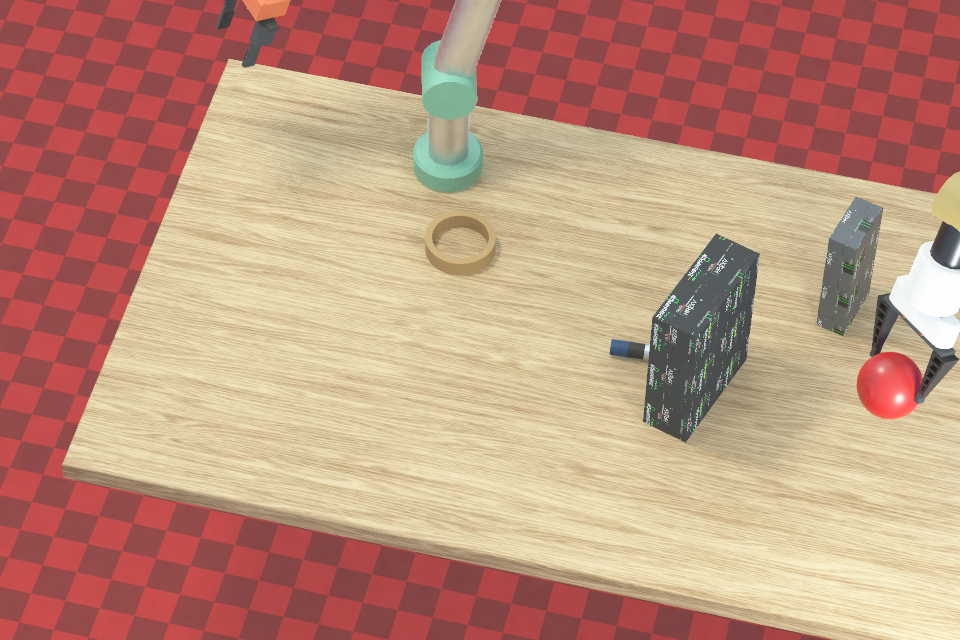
the box @ column 849, row 266 z-depth: 4.2 m
the box @ column 849, row 266 distance from the battery @ column 629, row 349: 0.3 m
more remote of the point at column 953, row 243 and the point at column 341, row 123: the point at column 341, row 123
